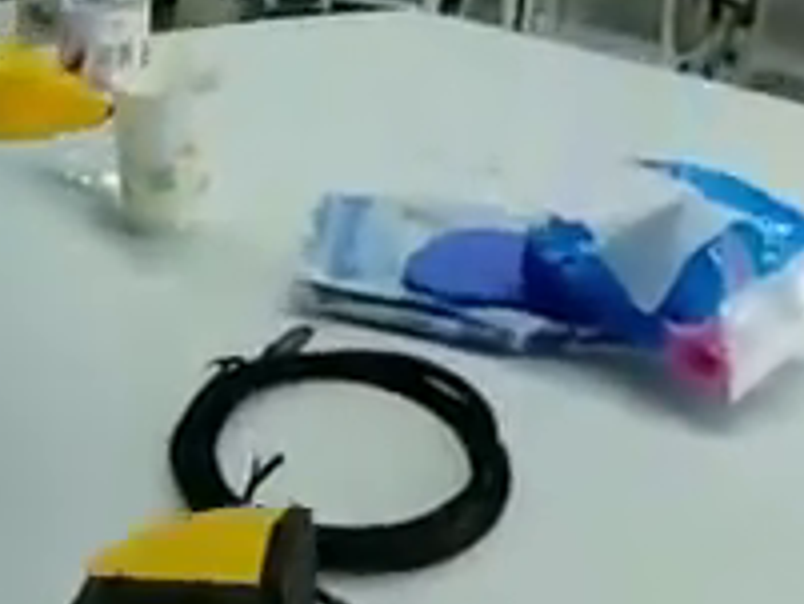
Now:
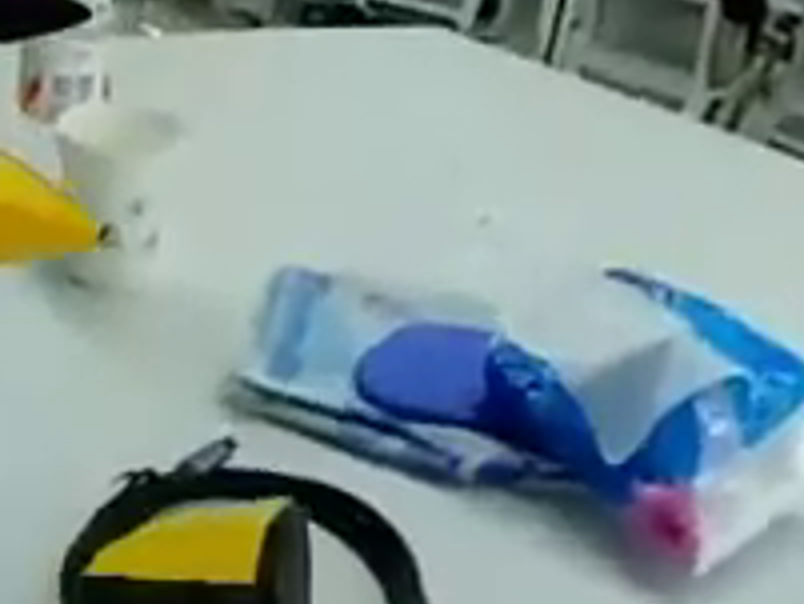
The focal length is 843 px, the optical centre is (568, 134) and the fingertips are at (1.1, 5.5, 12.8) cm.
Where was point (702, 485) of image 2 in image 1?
[727, 315]
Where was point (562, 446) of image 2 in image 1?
[598, 310]
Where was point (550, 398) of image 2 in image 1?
[583, 268]
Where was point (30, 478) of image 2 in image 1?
[120, 378]
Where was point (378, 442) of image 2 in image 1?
[435, 323]
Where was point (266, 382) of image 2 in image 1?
[328, 281]
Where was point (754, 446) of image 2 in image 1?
[766, 277]
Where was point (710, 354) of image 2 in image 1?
[719, 209]
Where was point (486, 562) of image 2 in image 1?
[545, 409]
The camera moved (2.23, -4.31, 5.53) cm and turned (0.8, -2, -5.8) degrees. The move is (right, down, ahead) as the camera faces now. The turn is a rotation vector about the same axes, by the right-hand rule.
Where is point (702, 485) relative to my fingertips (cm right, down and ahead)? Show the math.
Match in image 1: (727, 315)
Lens distortion: too large to triangulate
Depth by eye ~ 30.2 cm
Right of the camera ~ 5.1 cm
Down from the camera ~ 13.5 cm
Offset = (right, down, depth) - fingertips = (5.1, 13.5, 30.2) - (1.1, 5.5, 12.8) = (4.0, 8.0, 17.4) cm
Between the fingers? no
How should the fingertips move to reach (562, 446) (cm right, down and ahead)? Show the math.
Match in image 1: (598, 310)
Lens distortion: too large to triangulate
Depth by eye ~ 34.4 cm
Right of the camera ~ -0.3 cm
Down from the camera ~ 13.3 cm
Offset = (right, down, depth) - fingertips = (-0.3, 13.3, 34.4) - (1.1, 5.5, 12.8) = (-1.4, 7.8, 21.6) cm
Between the fingers? no
